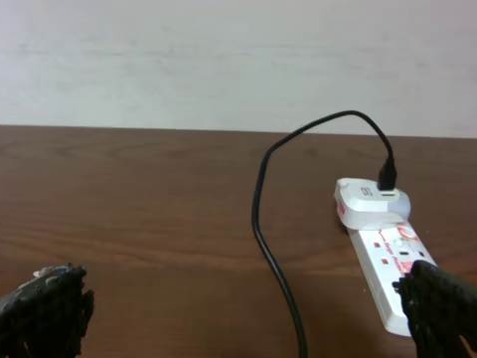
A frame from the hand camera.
Should the hand be moved left or right to match up with the socket located at (389, 256)?

right

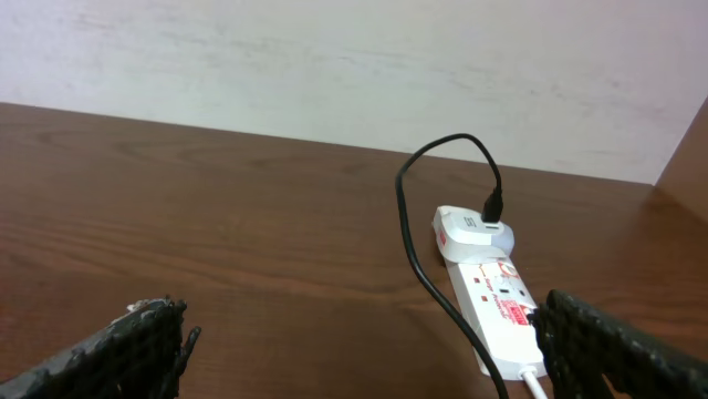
Should the hand be moved left or right to match up with the white power strip located at (503, 316)?

right

